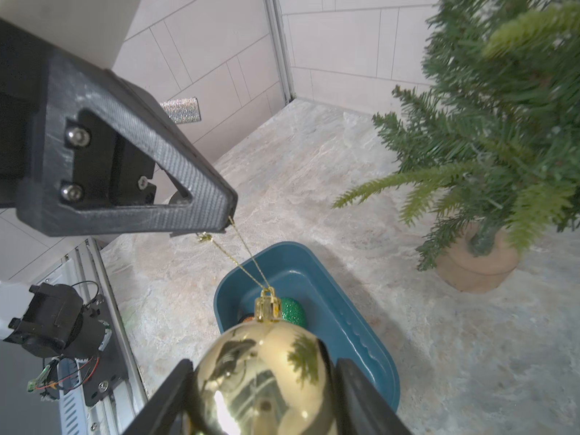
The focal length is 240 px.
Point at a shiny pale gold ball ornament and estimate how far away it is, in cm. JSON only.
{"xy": [260, 379], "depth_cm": 8.2}
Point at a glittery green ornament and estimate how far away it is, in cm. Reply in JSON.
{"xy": [291, 309], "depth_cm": 33.9}
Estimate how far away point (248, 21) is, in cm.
65.8
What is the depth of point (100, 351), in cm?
44.7
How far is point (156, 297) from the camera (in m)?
0.50
